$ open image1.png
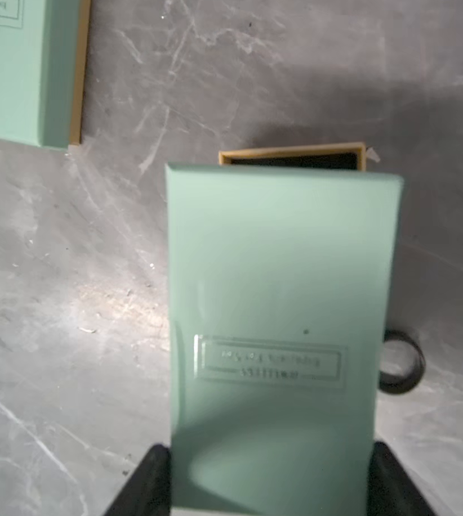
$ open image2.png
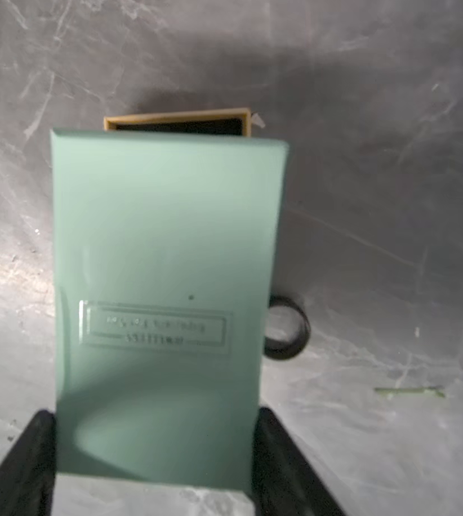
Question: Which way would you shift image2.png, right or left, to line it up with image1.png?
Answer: right

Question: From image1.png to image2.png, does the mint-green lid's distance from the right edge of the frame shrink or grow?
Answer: grow

